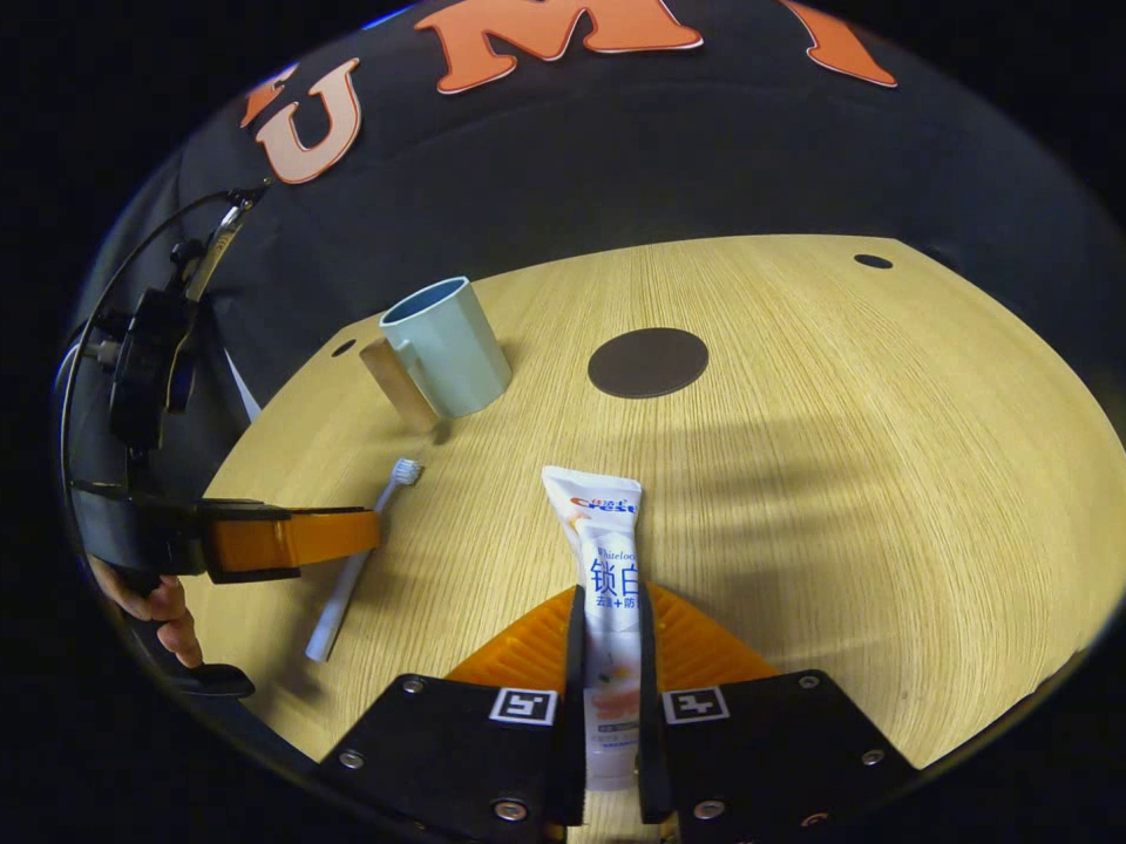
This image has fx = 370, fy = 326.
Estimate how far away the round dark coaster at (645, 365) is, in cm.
28.1
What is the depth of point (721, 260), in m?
0.392
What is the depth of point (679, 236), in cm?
46.7
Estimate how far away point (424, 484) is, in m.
0.231
